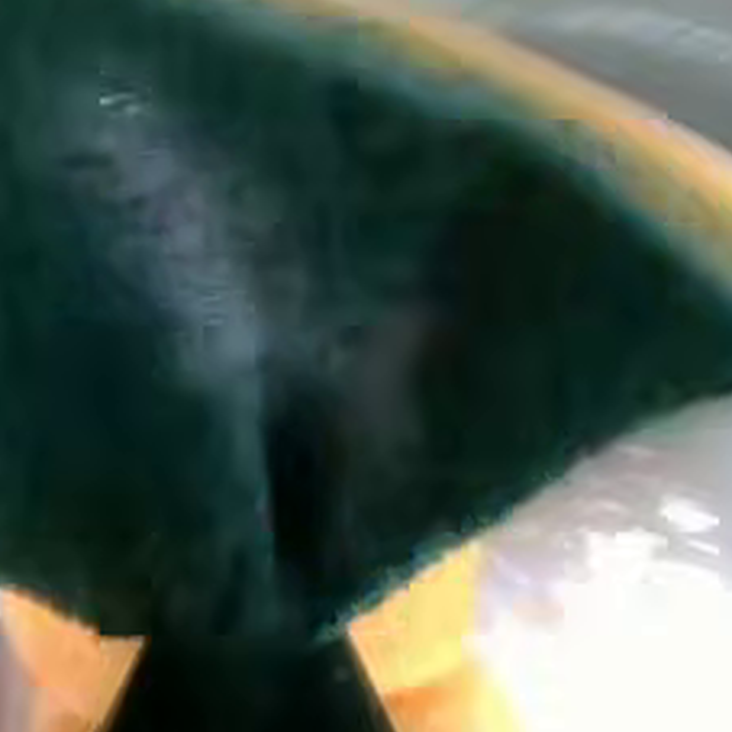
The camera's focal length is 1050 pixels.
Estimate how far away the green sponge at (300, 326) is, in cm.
8.2
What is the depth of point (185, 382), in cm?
8.1
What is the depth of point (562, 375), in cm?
8.1
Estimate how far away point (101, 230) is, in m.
0.081
